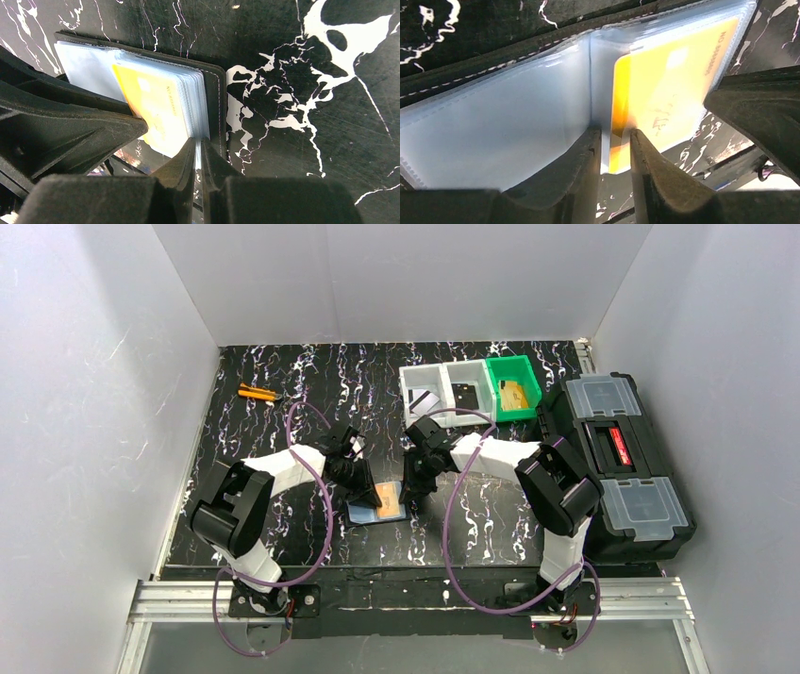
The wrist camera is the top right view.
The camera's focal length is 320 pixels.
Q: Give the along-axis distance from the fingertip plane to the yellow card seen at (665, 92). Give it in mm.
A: 9 millimetres ahead.
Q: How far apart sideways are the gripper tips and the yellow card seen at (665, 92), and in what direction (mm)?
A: 23 millimetres to the right.
